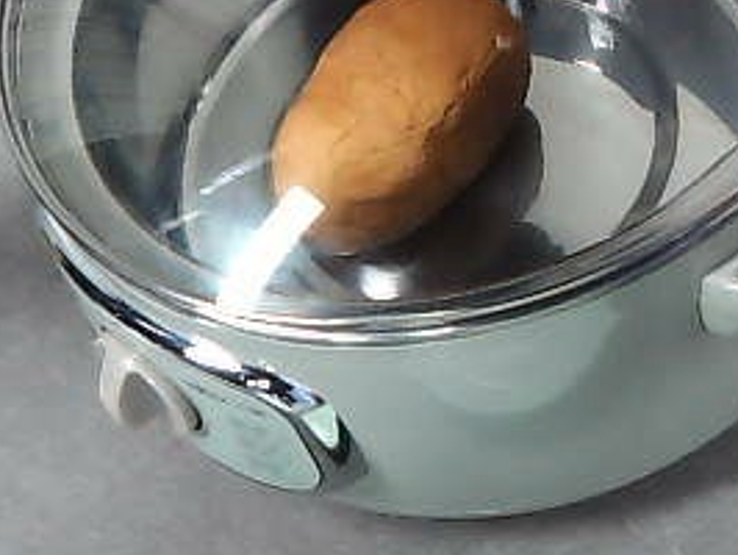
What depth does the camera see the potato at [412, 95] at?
36.0 cm.
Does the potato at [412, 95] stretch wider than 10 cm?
Nope.
